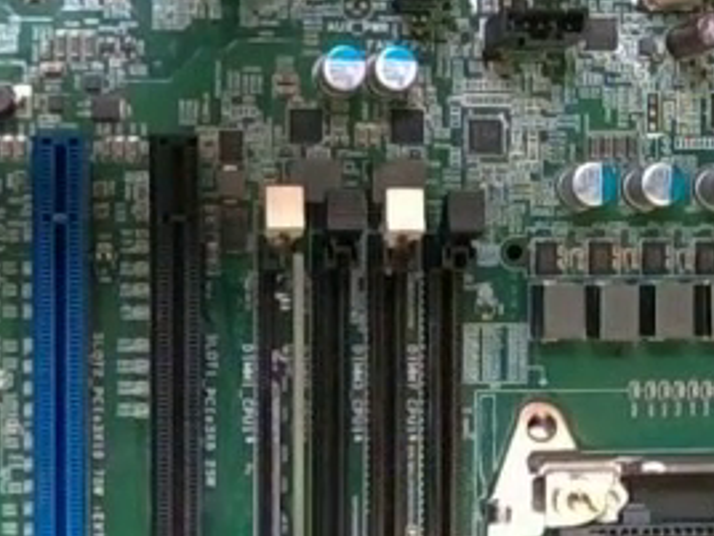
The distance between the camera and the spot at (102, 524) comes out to 19cm.
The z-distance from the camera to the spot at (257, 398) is 19cm.
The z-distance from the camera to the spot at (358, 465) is 19cm.
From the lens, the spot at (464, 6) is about 20cm away.
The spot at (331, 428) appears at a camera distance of 19cm.
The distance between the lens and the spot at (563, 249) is 20cm.
